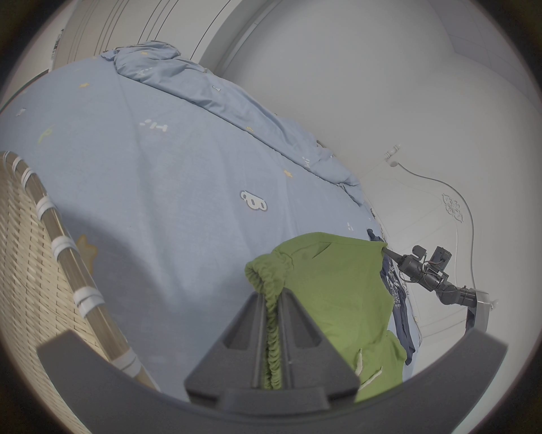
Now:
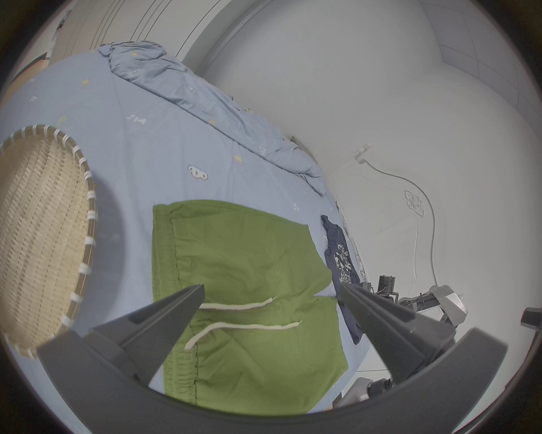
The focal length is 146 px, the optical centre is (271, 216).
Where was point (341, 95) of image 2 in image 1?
[364, 95]
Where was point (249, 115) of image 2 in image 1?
[283, 121]
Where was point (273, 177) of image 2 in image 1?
[323, 192]
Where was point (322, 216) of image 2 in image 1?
[368, 230]
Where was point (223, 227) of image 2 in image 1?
[306, 282]
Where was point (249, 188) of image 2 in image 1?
[309, 212]
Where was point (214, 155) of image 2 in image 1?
[265, 172]
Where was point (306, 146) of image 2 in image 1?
[331, 150]
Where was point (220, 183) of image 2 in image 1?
[283, 212]
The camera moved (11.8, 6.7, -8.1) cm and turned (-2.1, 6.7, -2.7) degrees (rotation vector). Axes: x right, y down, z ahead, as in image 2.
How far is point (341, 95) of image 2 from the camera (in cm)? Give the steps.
Match in image 1: (364, 95)
Lens distortion: too large to triangulate
Depth by eye ≈ 116.2 cm
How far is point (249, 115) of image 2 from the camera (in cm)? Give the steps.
Match in image 1: (283, 121)
Lens distortion: too large to triangulate
Depth by eye ≈ 64.2 cm
